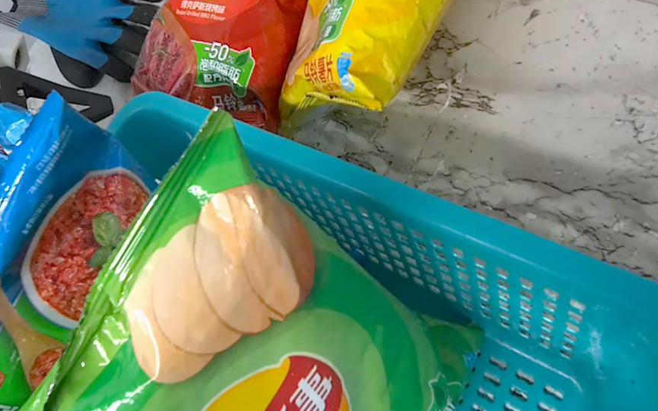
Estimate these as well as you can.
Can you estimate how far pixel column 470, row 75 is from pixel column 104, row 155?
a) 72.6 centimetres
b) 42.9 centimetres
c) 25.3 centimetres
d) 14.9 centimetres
c) 25.3 centimetres
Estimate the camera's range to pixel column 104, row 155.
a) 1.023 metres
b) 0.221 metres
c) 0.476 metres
b) 0.221 metres
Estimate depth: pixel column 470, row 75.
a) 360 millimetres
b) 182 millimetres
a) 360 millimetres
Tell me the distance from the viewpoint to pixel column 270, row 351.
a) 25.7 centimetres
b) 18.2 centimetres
b) 18.2 centimetres
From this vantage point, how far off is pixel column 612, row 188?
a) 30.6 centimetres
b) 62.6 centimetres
a) 30.6 centimetres
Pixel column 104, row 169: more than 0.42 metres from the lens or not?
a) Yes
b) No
b) No
